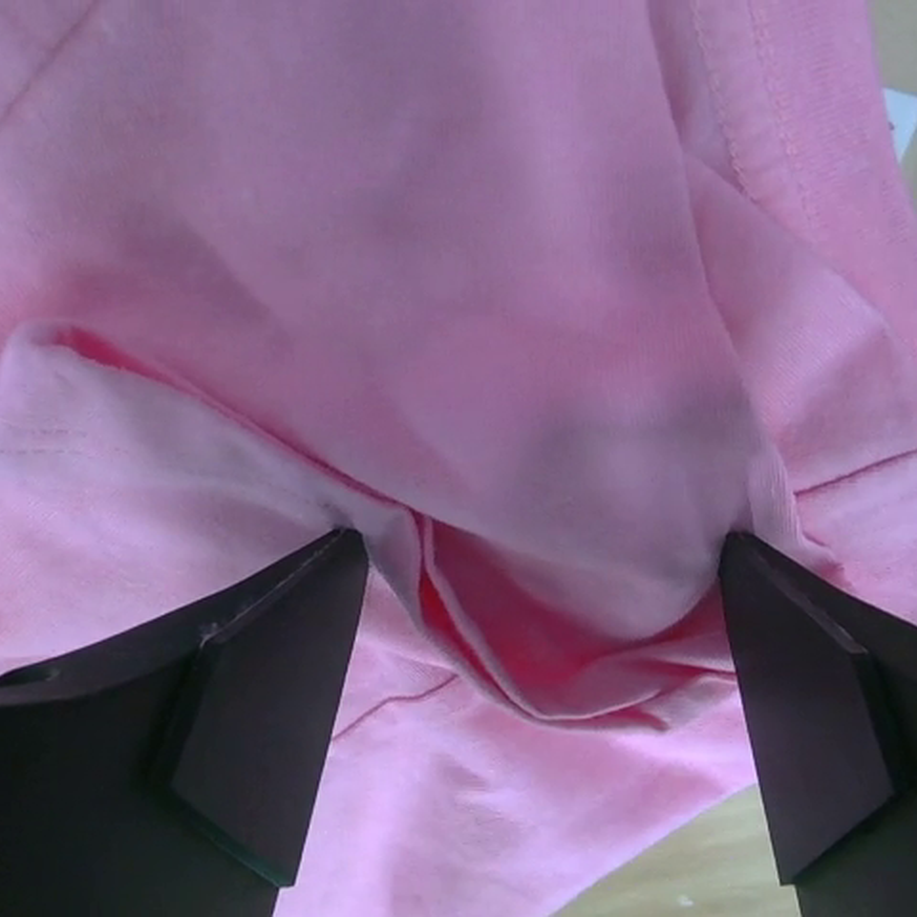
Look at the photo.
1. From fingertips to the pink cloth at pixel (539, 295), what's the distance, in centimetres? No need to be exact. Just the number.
5
